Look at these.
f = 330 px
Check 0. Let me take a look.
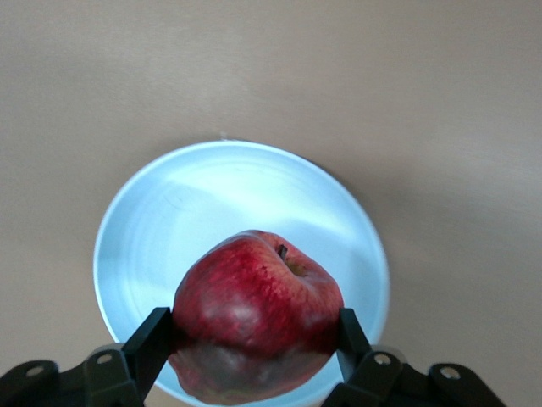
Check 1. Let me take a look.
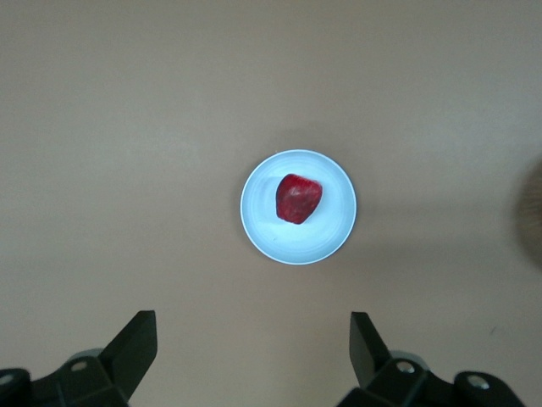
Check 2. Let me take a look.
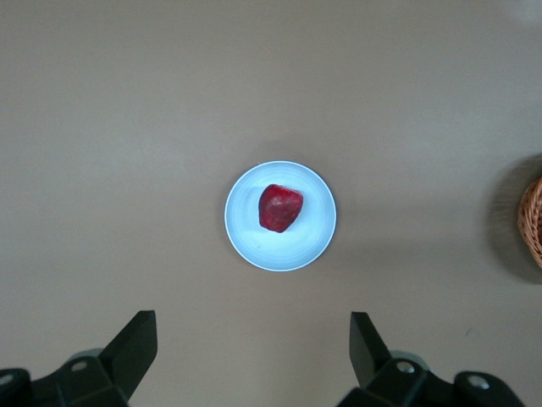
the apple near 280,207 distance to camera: 540 millimetres
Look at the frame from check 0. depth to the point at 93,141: 229 millimetres
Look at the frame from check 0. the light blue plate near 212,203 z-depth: 224 millimetres
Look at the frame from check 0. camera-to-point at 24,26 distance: 215 millimetres
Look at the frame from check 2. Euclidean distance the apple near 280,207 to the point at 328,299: 219 millimetres
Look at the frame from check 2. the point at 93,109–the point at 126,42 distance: 134 millimetres
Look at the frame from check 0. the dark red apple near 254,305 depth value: 124 millimetres
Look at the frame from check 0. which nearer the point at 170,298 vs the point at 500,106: The point at 500,106
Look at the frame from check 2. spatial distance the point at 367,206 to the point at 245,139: 258 millimetres
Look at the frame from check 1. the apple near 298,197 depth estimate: 517 millimetres
